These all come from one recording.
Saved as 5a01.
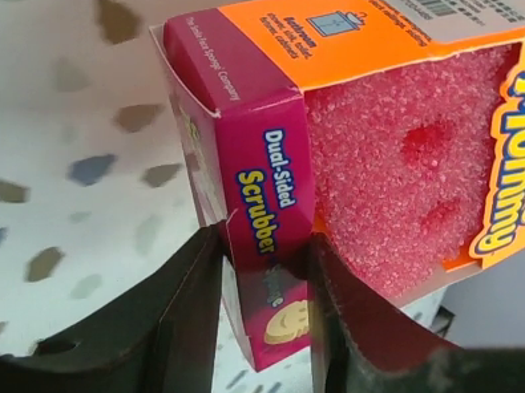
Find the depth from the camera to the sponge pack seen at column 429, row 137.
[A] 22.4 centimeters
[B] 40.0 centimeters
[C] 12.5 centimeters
C
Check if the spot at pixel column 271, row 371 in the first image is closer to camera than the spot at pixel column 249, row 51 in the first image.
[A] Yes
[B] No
B
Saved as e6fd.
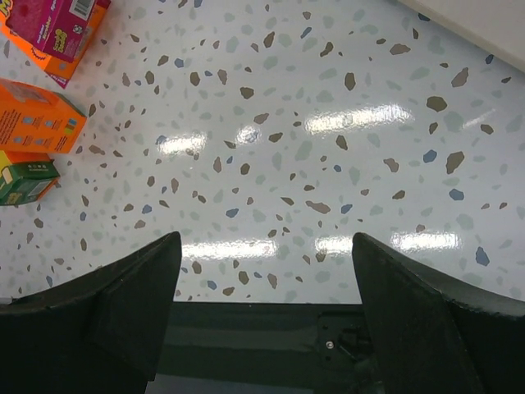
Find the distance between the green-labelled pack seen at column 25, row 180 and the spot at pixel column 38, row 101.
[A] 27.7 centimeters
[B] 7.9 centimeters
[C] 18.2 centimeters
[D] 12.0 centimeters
D
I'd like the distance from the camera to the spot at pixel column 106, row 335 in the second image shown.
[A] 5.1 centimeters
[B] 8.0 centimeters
B
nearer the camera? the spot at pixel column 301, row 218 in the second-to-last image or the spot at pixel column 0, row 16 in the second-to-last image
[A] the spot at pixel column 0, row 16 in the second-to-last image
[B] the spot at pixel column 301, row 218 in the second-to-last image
B
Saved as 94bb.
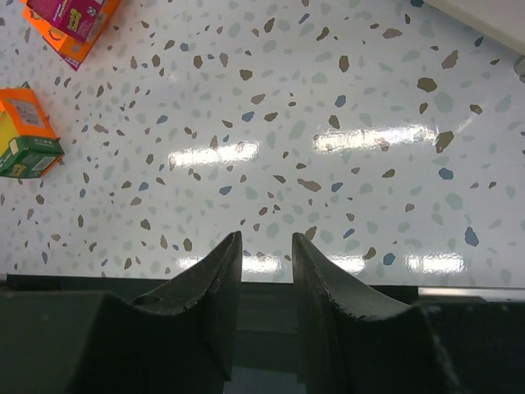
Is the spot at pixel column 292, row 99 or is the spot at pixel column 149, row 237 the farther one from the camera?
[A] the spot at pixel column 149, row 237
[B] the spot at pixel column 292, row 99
A
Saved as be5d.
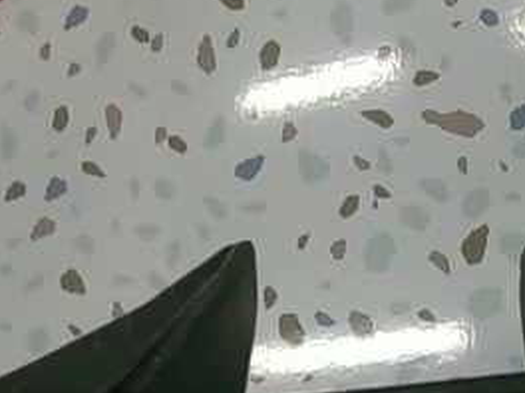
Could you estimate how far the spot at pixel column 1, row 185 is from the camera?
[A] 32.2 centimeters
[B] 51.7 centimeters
B
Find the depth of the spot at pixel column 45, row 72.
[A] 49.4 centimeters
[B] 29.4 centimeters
A
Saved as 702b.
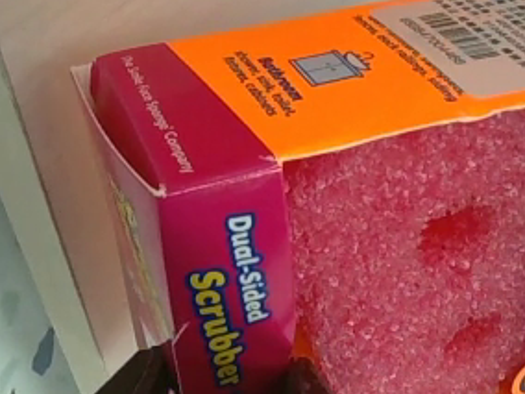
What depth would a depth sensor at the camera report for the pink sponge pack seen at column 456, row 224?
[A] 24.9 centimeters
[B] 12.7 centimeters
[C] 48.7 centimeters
B
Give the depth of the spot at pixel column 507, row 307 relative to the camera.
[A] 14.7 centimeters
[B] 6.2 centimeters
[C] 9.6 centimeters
A
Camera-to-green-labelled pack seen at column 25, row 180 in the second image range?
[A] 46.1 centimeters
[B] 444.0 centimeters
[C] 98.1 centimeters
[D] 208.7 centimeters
A
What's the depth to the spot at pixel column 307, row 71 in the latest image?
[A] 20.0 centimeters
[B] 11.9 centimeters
B
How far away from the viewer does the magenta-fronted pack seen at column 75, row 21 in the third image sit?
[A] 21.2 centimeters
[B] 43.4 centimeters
B
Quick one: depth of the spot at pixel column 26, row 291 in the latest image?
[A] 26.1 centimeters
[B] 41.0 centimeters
A
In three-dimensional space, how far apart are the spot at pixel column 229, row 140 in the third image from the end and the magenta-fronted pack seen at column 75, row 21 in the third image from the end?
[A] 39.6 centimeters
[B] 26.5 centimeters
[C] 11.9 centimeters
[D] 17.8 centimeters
B
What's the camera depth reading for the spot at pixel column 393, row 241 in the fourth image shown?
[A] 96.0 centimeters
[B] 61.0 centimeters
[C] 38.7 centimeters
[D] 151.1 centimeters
C
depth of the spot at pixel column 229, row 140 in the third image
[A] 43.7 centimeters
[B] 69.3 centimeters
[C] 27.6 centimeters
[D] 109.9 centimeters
A
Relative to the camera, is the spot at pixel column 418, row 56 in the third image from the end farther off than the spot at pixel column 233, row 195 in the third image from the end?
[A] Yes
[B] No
B
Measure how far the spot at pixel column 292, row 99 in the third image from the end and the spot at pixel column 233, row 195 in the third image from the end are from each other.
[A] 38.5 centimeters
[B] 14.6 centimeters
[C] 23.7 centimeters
B
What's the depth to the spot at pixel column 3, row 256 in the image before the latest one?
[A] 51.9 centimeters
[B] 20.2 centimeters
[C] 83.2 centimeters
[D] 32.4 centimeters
A
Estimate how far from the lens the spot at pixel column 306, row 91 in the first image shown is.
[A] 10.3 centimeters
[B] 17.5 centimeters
A
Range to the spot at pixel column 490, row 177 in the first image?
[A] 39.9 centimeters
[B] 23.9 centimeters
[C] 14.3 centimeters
C
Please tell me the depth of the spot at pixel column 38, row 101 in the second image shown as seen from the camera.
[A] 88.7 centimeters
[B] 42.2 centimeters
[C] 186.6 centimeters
B
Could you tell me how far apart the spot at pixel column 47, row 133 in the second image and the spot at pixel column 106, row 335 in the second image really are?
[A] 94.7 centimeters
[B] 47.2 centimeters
B
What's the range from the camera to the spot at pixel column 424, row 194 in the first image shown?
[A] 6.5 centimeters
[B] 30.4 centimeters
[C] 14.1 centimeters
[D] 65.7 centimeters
C
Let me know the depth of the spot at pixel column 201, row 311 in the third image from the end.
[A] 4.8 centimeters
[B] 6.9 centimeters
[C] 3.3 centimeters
B
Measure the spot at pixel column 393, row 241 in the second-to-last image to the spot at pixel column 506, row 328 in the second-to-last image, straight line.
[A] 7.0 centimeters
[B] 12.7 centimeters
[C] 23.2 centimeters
A
